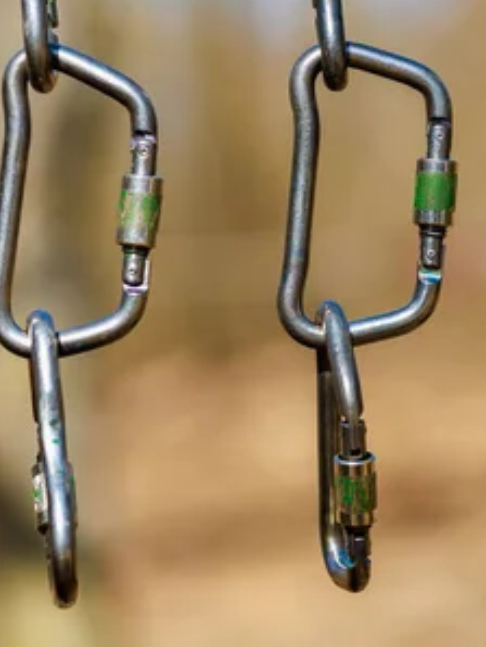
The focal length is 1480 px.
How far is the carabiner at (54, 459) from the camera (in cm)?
59.5
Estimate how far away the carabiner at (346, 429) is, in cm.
62.1
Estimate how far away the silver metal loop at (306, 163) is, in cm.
64.9
